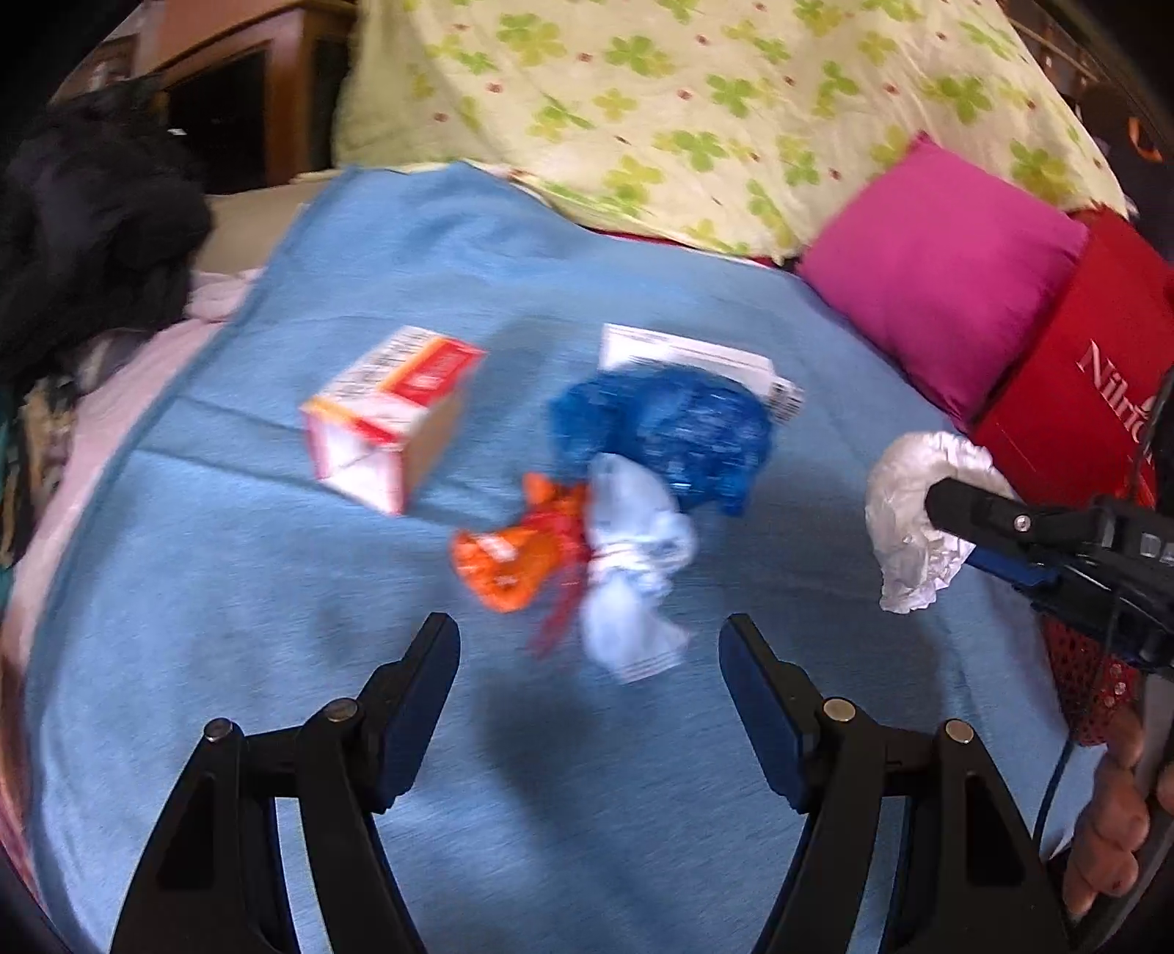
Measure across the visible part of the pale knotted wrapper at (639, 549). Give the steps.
True size: about 8.0 cm
Opposite edges: (631, 681), (644, 468)
Size in pixels = sqrt((644 - 631)^2 + (681 - 468)^2) = 213 px
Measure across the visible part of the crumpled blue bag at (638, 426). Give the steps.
True size: about 9.7 cm
Opposite edges: (549, 404), (766, 459)
Size in pixels = sqrt((766 - 549)^2 + (459 - 404)^2) = 224 px
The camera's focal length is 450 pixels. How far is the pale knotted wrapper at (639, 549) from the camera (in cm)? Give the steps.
Depth = focal length * true size / size in pixels = 450 * 8.0 / 213 = 16.9 cm
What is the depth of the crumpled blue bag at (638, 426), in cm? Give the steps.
Depth = focal length * true size / size in pixels = 450 * 9.7 / 224 = 19.5 cm
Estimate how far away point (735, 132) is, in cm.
58.2
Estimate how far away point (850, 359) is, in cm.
37.7
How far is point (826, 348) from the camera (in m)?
0.378
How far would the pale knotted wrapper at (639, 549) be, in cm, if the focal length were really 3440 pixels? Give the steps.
Depth = focal length * true size / size in pixels = 3440 * 8.0 / 213 = 129.2 cm
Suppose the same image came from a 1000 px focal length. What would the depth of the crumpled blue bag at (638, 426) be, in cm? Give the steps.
Depth = focal length * true size / size in pixels = 1000 * 9.7 / 224 = 43.3 cm
